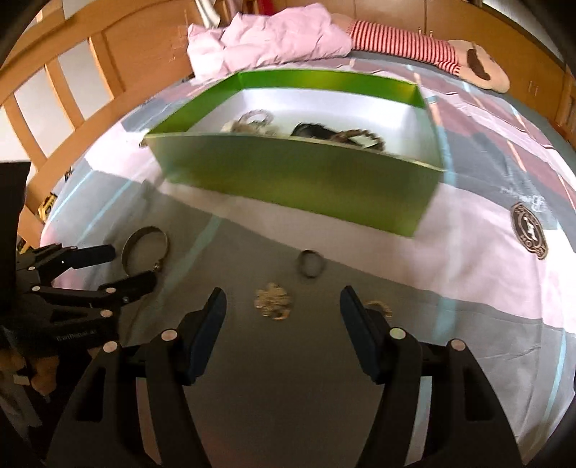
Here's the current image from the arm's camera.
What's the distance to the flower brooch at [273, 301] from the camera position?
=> 5.5 inches
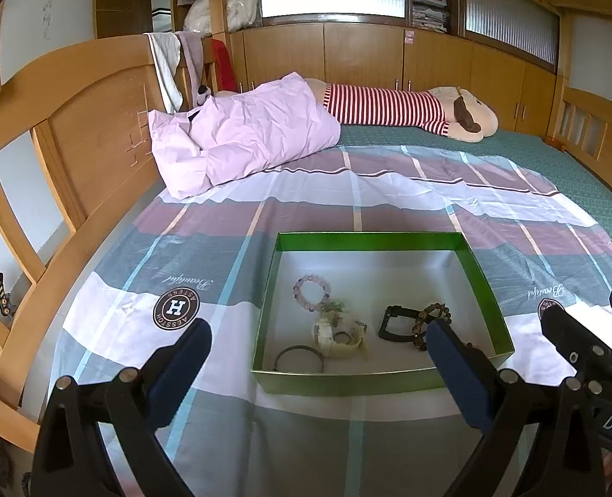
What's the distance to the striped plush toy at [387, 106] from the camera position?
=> 37.2 inches
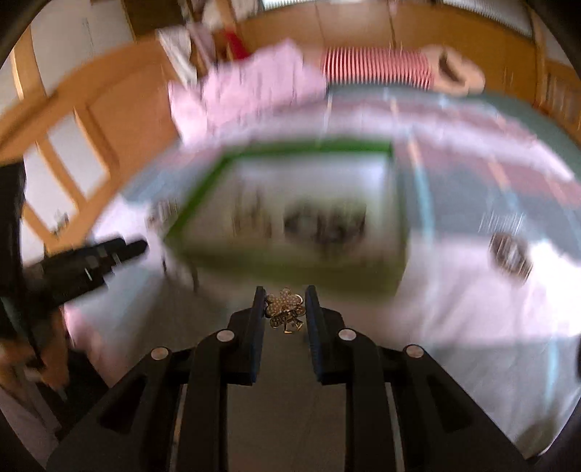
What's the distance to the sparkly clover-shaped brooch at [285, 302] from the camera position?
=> 4.9 inches
